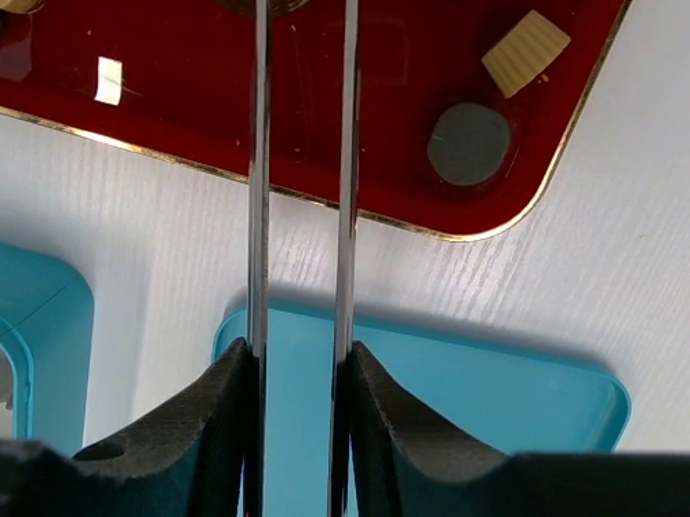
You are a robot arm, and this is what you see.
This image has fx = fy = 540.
[request] How far off is the spot at (x=382, y=323) from whoever took this picture?
1. 13.4 inches
2. 9.3 inches
[reply] 2. 9.3 inches
[request] How far off is the spot at (x=73, y=22) from whoever took this picture?
1. 3.6 inches
2. 16.4 inches
3. 1.7 inches
4. 7.7 inches
[reply] 4. 7.7 inches
[request] How far apart, point to point, are the spot at (x=514, y=244) and the spot at (x=312, y=412)?
1. 2.2 inches
2. 4.7 inches
3. 10.0 inches
4. 1.0 inches
[reply] 2. 4.7 inches
[request] camera to the spot at (x=312, y=412) distance pls
1. 10.0 inches
2. 16.2 inches
3. 26.2 inches
4. 6.2 inches
[reply] 1. 10.0 inches
[request] What is the direct line distance between the spot at (x=363, y=248) and the spot at (x=73, y=22)?
1. 9.3 inches
2. 3.2 inches
3. 5.5 inches
4. 15.9 inches
[reply] 3. 5.5 inches
[request] What's the camera's distance to the spot at (x=555, y=423)?
1. 5.1 inches
2. 9.9 inches
3. 2.6 inches
4. 1.3 inches
[reply] 2. 9.9 inches
[request] If I'm looking through this camera, how far away is the spot at (x=363, y=248)?
1. 4.5 inches
2. 8.9 inches
3. 2.3 inches
[reply] 2. 8.9 inches
